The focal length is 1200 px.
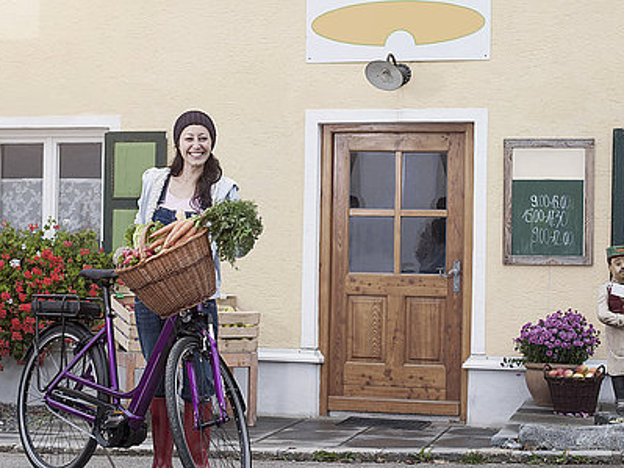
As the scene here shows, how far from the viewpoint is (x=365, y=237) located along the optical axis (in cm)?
892

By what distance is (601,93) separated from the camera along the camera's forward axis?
852 cm

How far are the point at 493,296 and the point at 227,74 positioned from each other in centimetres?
258

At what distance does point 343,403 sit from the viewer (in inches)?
350

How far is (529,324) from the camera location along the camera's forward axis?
8272 mm

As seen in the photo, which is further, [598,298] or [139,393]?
[598,298]

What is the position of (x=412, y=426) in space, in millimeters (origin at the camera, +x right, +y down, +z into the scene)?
(695, 1337, 8385)

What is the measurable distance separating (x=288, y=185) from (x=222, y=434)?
3990 millimetres

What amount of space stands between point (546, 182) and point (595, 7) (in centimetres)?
128

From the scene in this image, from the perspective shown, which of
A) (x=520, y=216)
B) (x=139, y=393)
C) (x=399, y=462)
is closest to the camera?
(x=139, y=393)

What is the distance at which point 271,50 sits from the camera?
354 inches

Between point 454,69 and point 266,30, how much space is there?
1434 millimetres

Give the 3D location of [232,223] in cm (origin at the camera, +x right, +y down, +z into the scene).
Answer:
(-34, -5, 505)

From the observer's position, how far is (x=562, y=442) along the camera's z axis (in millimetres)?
6756

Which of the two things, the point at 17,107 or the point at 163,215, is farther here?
the point at 17,107

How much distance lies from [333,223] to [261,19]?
5.30 feet

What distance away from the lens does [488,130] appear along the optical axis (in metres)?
8.63

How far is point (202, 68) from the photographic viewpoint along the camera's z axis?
9.10m

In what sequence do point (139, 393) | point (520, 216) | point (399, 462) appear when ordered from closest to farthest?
point (139, 393) → point (399, 462) → point (520, 216)

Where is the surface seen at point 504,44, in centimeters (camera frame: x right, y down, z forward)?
(137, -135, 865)

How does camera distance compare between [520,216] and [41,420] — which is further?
[520,216]

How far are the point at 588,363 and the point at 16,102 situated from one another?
15.6 ft

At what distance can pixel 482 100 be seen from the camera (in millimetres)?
8648
